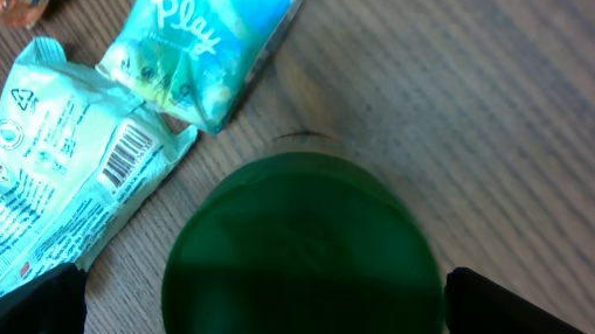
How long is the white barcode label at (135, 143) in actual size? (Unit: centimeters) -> 2.5 cm.
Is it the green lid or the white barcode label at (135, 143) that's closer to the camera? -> The green lid.
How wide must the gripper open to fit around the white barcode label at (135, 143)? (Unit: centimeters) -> 1.3 cm.
